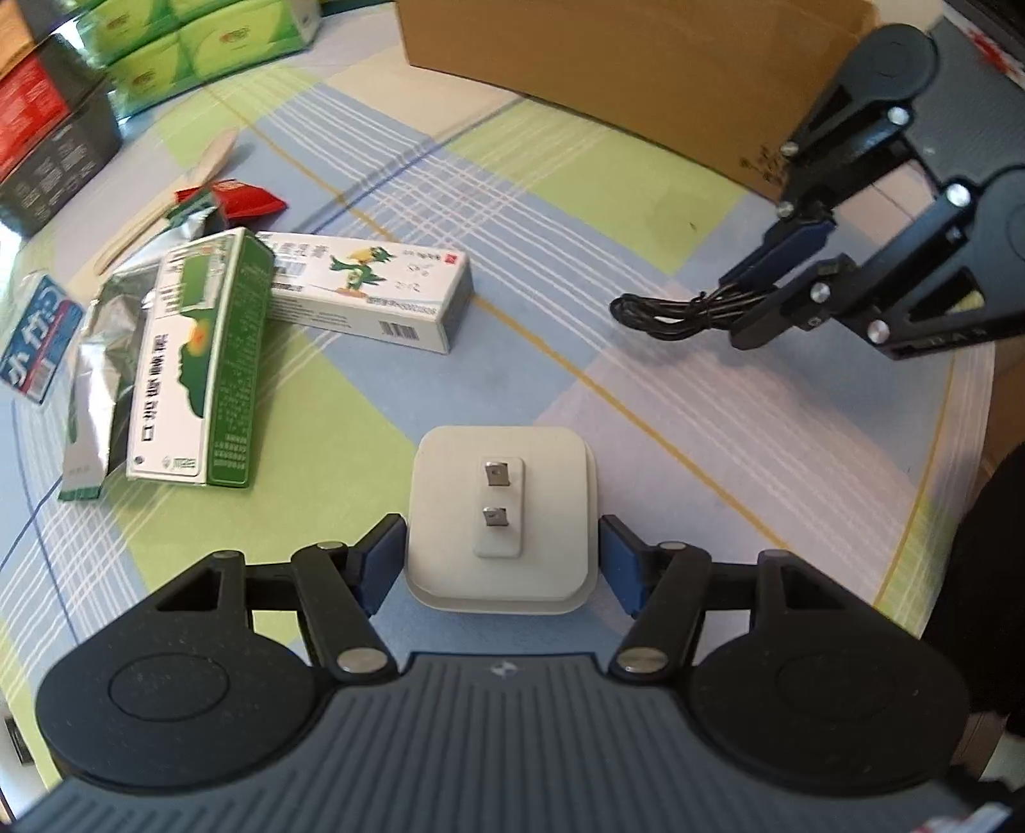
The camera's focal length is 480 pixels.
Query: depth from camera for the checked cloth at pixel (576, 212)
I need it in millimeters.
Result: 246 mm, roughly.
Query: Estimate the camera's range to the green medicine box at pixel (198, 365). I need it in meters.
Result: About 0.170 m from the camera.
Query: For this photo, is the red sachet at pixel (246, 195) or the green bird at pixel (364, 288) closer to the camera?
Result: The green bird, by the look of it.
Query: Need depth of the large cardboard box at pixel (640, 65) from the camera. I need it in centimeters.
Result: Estimated at 22.2 cm.
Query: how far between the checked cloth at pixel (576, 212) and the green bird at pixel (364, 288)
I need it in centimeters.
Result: My estimate is 12.4 cm.
